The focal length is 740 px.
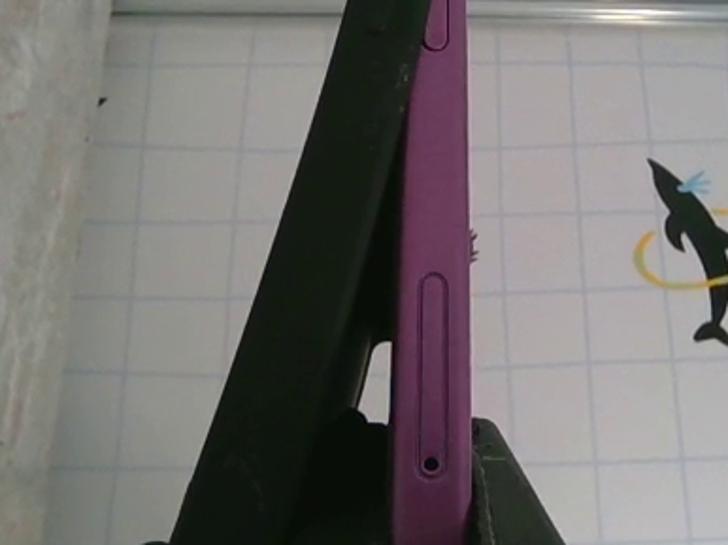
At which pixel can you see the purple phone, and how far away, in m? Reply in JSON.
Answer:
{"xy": [432, 317], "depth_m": 0.078}

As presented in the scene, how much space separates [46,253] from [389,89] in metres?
0.536

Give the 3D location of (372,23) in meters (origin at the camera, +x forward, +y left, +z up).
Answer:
(0.084, -0.001, 0.029)

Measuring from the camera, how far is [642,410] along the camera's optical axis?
65.7 cm

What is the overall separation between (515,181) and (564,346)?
16.1 centimetres

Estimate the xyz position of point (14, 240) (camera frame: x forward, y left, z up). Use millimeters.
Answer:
(514, 236, 23)

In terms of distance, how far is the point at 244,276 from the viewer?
0.688m

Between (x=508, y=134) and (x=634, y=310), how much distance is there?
206mm

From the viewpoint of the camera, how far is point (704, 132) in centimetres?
70.8

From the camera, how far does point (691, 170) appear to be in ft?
2.298

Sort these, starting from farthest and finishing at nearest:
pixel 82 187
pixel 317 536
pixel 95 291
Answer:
pixel 95 291, pixel 82 187, pixel 317 536

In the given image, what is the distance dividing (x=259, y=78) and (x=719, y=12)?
0.471 meters

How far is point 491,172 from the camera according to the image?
0.704 m

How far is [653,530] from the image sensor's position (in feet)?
2.088

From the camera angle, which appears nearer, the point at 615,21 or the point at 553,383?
the point at 553,383

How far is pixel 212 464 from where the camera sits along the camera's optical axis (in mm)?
72

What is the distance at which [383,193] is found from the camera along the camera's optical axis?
82mm

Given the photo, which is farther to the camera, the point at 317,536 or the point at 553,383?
the point at 553,383
